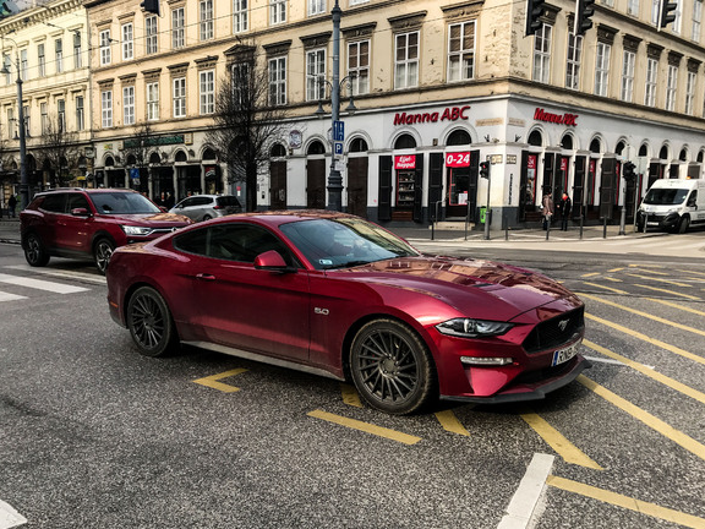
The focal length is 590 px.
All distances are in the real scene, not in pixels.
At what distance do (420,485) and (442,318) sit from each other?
107cm

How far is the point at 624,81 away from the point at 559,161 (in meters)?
7.91

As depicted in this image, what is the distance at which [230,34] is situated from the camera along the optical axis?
117ft

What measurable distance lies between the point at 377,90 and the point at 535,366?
2748 cm

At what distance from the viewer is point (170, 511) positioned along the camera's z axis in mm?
2950

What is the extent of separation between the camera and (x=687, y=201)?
26.8m

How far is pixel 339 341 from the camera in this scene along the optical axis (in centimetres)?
432

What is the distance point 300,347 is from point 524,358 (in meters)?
1.68

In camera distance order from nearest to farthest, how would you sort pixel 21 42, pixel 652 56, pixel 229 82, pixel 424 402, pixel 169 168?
pixel 424 402
pixel 229 82
pixel 652 56
pixel 169 168
pixel 21 42

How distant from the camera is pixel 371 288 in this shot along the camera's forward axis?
13.7 ft

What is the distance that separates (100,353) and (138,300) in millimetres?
686

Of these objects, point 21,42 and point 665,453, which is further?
point 21,42

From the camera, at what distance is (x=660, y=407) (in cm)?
441

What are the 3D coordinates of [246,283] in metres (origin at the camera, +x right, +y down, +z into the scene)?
(-0.88, 0.16, 4.91)

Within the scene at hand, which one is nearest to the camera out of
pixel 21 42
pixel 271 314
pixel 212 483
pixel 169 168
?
pixel 212 483

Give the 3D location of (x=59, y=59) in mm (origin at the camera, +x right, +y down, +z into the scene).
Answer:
(-23423, -16384, 47308)

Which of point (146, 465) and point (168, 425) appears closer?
point (146, 465)

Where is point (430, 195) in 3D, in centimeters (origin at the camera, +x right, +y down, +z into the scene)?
(373, -332, 2859)

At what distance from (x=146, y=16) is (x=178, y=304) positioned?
41.2 m

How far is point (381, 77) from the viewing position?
96.9ft

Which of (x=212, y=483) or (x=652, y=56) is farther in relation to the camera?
(x=652, y=56)

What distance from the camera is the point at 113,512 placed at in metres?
2.94

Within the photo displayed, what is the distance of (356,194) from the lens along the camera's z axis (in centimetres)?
3097
